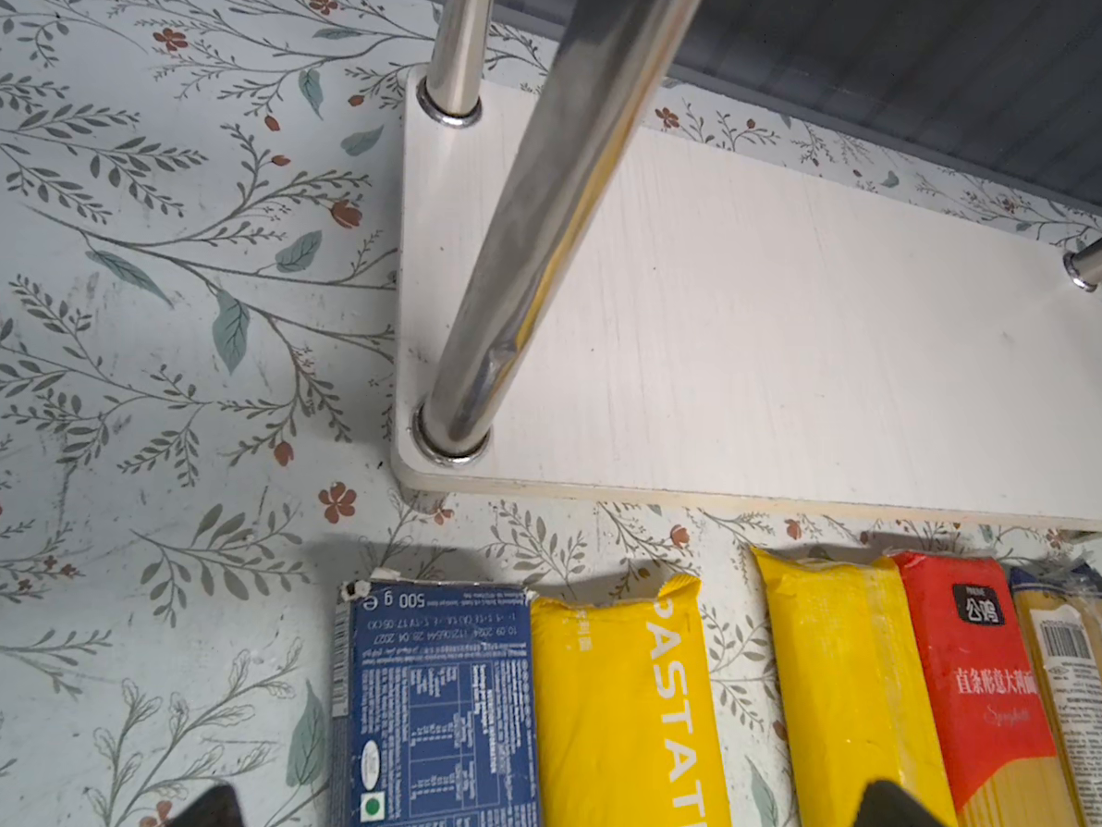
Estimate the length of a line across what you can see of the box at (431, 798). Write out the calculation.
Actual size ~ 7.4 cm
Opposite edges: (330, 798), (538, 798)
Size in pixels = 538 - 330 = 208 px
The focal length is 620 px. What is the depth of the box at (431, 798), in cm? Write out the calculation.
Distance = focal length * actual size / size in pixels = 620 * 7.4 / 208 = 22.1 cm
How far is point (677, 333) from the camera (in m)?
0.294
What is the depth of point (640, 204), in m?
0.316
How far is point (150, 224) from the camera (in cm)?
29.2
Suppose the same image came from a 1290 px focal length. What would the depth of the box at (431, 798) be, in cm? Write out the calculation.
Distance = focal length * actual size / size in pixels = 1290 * 7.4 / 208 = 45.9 cm
